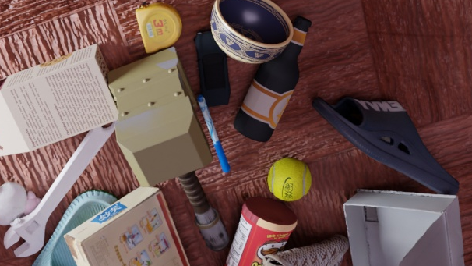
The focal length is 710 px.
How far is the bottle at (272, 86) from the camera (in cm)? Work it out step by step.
Edge pixels: (306, 18), (247, 137)
Real span ~ 18.9 cm
Apparent span = sqrt((306 - 247)**2 + (137 - 18)**2) = 133 px
Distance = focal length * real span / apparent span = 710 * 18.9 / 133 = 100.9 cm
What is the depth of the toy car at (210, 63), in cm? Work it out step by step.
Edge pixels: (208, 29), (216, 106)
Real span ~ 10.9 cm
Apparent span = sqrt((216 - 208)**2 + (106 - 29)**2) = 77 px
Distance = focal length * real span / apparent span = 710 * 10.9 / 77 = 100.5 cm
